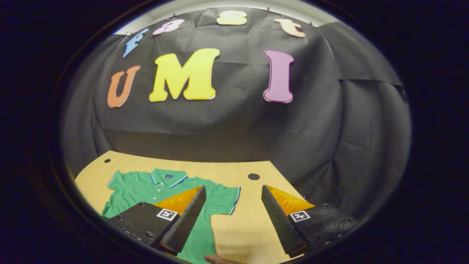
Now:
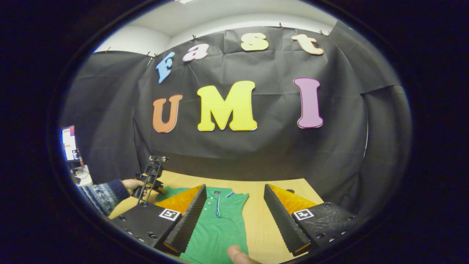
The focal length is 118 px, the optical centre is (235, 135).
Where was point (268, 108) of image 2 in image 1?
[231, 76]
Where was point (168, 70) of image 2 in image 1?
[135, 44]
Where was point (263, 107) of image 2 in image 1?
[225, 75]
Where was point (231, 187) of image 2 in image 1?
[185, 169]
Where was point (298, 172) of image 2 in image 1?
[262, 153]
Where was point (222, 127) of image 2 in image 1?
[175, 96]
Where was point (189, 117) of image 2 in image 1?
[143, 87]
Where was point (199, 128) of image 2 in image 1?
[150, 98]
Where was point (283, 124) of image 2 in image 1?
[246, 95]
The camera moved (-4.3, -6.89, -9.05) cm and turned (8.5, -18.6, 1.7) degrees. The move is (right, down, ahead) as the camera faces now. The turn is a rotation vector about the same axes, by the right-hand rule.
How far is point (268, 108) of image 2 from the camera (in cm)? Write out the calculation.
Match in image 1: (231, 76)
Lens distortion: too large to triangulate
Estimated depth ≈ 58.8 cm
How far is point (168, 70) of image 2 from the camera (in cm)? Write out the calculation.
Match in image 1: (135, 44)
Lens distortion: too large to triangulate
Estimated depth ≈ 70.5 cm
